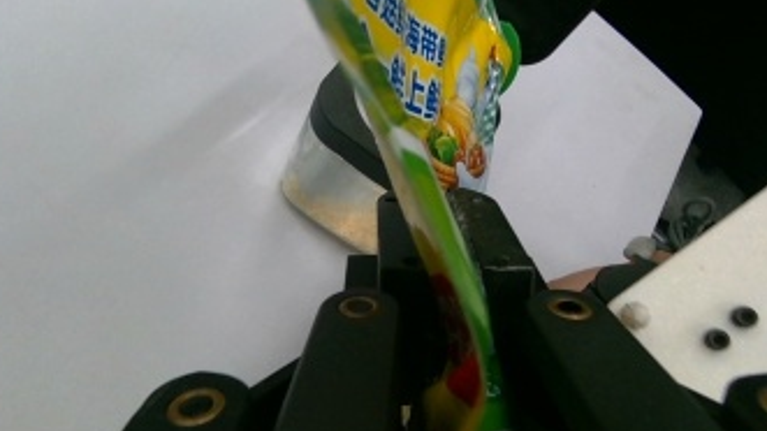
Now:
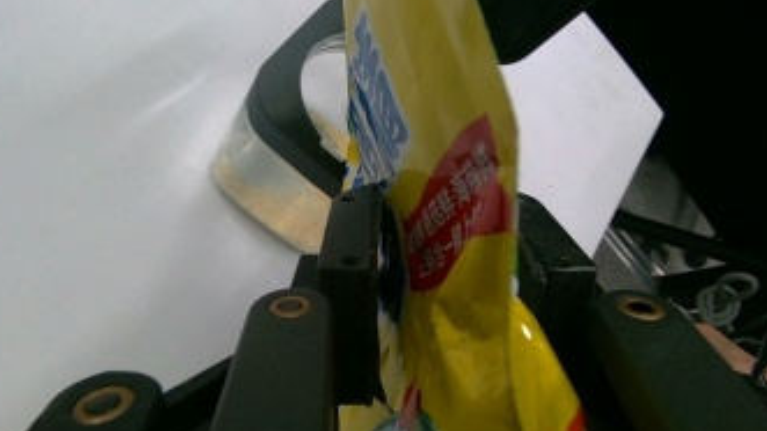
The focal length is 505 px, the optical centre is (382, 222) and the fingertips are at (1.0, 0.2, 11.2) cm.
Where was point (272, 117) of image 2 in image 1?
[333, 123]
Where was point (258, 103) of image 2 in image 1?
[320, 113]
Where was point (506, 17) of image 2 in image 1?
[528, 20]
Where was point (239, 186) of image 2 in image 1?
[305, 197]
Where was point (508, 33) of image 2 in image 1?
[532, 36]
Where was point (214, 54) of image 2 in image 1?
[275, 90]
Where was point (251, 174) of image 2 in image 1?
[315, 186]
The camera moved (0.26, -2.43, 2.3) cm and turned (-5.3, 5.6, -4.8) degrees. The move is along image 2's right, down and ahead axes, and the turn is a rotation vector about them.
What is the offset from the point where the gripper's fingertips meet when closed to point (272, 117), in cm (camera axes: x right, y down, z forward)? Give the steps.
Same point in image 1: (333, 123)
Lens distortion: small
Without the rotation = (333, 123) rotated by (5.3, -5.6, 4.8) degrees = (292, 66)
Shift in y = 66 - 117 = -51 px
Pixels from centre = 66 - 222 = -156 px
Depth = (focal length * move down - pixels from centre * move ahead) / shift = (505 * (-2.43) - (-156) * 2.3) / (-51) = (-1227.15 - (-358.8)) / (-51) = -868.35 / (-51) = 17.0 cm
Right of the camera = (x - centre x) * depth / focal length = (272 - 382) * 17.0 / 505 = -3.7 cm
Down from the camera = (y - centre y) * depth / focal length = (117 - 222) * 17.0 / 505 = -3.5 cm
From the fingertips = (right, down, depth) - fingertips = (-3.7, -3.5, 17.0) - (1.0, 0.2, 11.2) = (-4.7, -3.7, 5.8) cm
Would closing now pinch that exact spot? no
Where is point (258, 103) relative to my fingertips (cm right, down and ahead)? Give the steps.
Same point in image 1: (320, 113)
Lens distortion: small
Without the rotation = (320, 113) rotated by (5.3, -5.6, 4.8) degrees = (279, 54)
Shift in y = 54 - 103 = -49 px
Pixels from centre = 54 - 222 = -168 px
Depth = (focal length * move down - pixels from centre * move ahead) / shift = (505 * (-2.43) - (-168) * 2.3) / (-49) = (-1227.15 - (-386.4)) / (-49) = -840.75 / (-49) = 17.2 cm
Right of the camera = (x - centre x) * depth / focal length = (258 - 382) * 17.2 / 505 = -4.2 cm
Down from the camera = (y - centre y) * depth / focal length = (103 - 222) * 17.2 / 505 = -4.1 cm
From the fingertips = (right, down, depth) - fingertips = (-4.2, -4.1, 17.2) - (1.0, 0.2, 11.2) = (-5.2, -4.3, 6.0) cm
Would closing now pinch that exact spot? no
